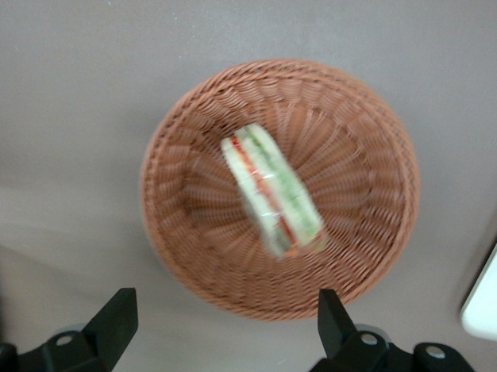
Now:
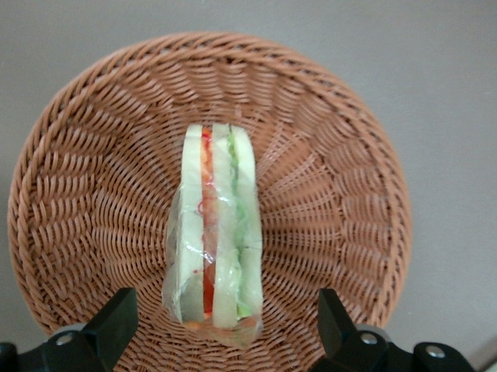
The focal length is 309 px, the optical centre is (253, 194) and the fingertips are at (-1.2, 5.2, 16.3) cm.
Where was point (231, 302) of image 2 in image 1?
[303, 231]
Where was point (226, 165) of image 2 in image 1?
[258, 154]
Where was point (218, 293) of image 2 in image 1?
[294, 229]
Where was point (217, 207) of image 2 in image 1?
[267, 183]
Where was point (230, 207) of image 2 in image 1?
[275, 178]
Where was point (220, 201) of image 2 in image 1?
[266, 178]
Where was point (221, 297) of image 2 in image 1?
[297, 230]
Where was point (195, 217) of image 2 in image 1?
[259, 196]
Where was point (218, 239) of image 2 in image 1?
[278, 200]
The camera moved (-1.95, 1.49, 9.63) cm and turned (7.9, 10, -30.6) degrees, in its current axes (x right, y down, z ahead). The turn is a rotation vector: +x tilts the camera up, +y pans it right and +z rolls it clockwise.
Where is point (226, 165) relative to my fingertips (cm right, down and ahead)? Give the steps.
Match in image 1: (258, 154)
Lens distortion: small
Without the rotation = (258, 154) rotated by (-7.9, -10, 30.6) degrees = (215, 189)
Parallax in y = 189 - 165 = 24 px
Pixels from centre = 189 - 194 = -5 px
Depth = (focal length * move down - pixels from centre * move ahead) / parallax = (309 * 1.49 - (-5) * 9.63) / 24 = (460.41 - (-48.15)) / 24 = 508.56 / 24 = 21.2 cm
Right of the camera = (x - centre x) * depth / focal length = (226 - 253) * 21.2 / 309 = -1.9 cm
Down from the camera = (y - centre y) * depth / focal length = (165 - 194) * 21.2 / 309 = -2.0 cm
From the fingertips = (right, down, depth) - fingertips = (-1.9, -2.0, 21.2) - (-1.2, 5.2, 16.3) = (-0.7, -7.2, 4.9) cm
If I closed now, would that point be between the fingertips? no
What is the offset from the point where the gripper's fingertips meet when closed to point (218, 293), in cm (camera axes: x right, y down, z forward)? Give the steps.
Match in image 1: (294, 229)
Lens distortion: small
Without the rotation = (294, 229) rotated by (-7.9, -10, 30.6) degrees = (207, 273)
Parallax in y = 273 - 293 = -20 px
Pixels from centre = 273 - 194 = 79 px
Depth = (focal length * move down - pixels from centre * move ahead) / parallax = (309 * 1.49 - 79 * 9.63) / (-20) = (460.41 - 760.77) / (-20) = -300.36 / (-20) = 15.0 cm
Right of the camera = (x - centre x) * depth / focal length = (218 - 253) * 15.0 / 309 = -1.7 cm
Down from the camera = (y - centre y) * depth / focal length = (293 - 194) * 15.0 / 309 = 4.8 cm
From the fingertips = (right, down, depth) - fingertips = (-1.7, 4.8, 15.0) - (-1.2, 5.2, 16.3) = (-0.5, -0.4, -1.3) cm
If I closed now, would that point be between the fingertips? yes
